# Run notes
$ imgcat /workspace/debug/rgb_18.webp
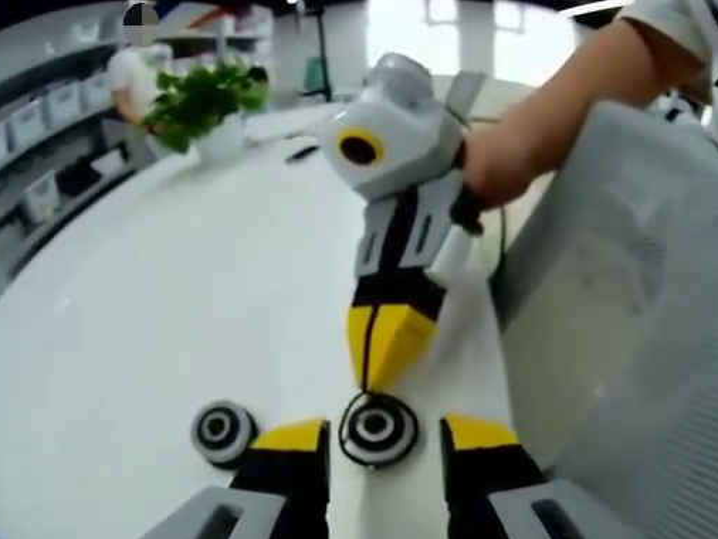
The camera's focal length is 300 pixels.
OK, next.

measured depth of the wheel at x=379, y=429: 6 in
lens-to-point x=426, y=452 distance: 6 in
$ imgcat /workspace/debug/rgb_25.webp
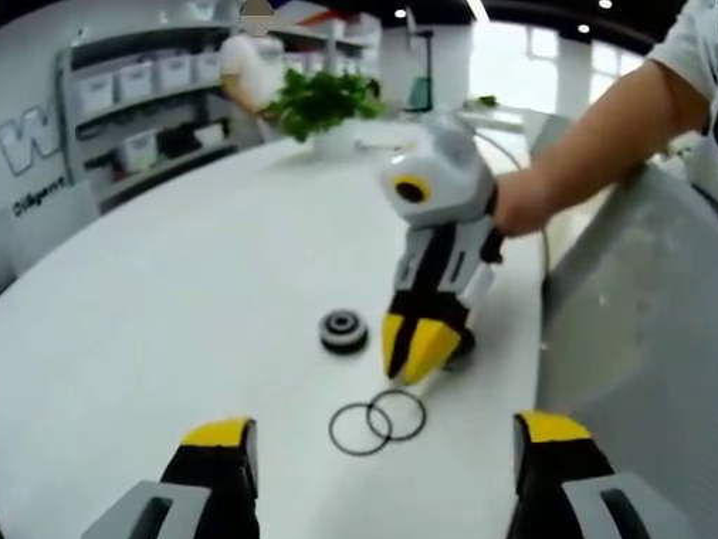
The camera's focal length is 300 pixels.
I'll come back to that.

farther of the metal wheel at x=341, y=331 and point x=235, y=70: point x=235, y=70
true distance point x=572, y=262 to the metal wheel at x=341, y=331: 11 in
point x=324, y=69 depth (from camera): 119 in
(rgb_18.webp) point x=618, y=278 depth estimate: 6 in
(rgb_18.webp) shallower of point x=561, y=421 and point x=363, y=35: point x=561, y=421
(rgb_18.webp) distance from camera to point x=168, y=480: 5 in
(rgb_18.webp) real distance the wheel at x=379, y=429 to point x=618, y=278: 7 in
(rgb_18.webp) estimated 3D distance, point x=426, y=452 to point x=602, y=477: 4 in
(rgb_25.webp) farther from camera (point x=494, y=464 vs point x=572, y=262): point x=572, y=262
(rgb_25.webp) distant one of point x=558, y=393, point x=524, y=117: point x=524, y=117
